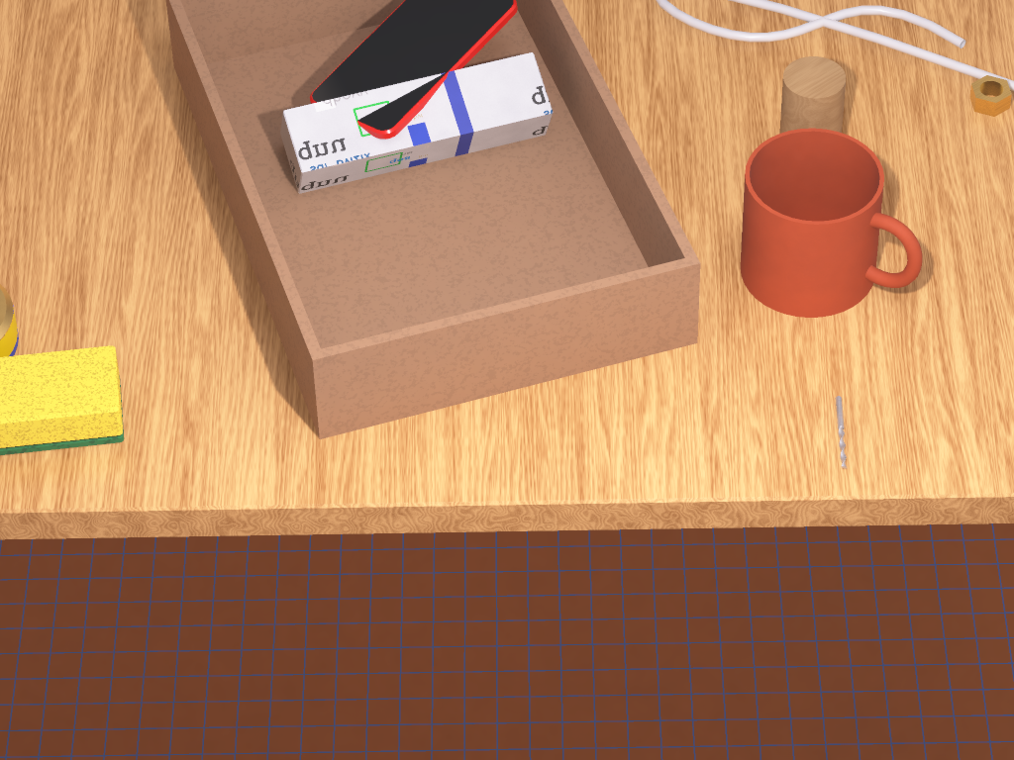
1. the camera and the box at pixel 431,136 more than 5 m apart? (Y/N)
N
2. Looking at this photo, is the point at 723,509 or the point at 640,730 farther from where the picture was taken?
The point at 640,730
3. Let me know the depth of the mug at pixel 819,250. Answer in meters.
Around 2.12 m
4. So how far away from us is the nut at pixel 992,89 in this picture (meters)?
Around 2.31 m
5. Which of the point at 803,606 and the point at 496,315 is the camera farther from?
The point at 803,606
6. In three-dimensional space, how far apart are the point at 496,315 and the nut at pixel 992,89 (meters)?
Around 0.45 m
7. What distance separates the box at pixel 431,136 from the mug at pixel 819,250 (meters)?
Around 0.29 m
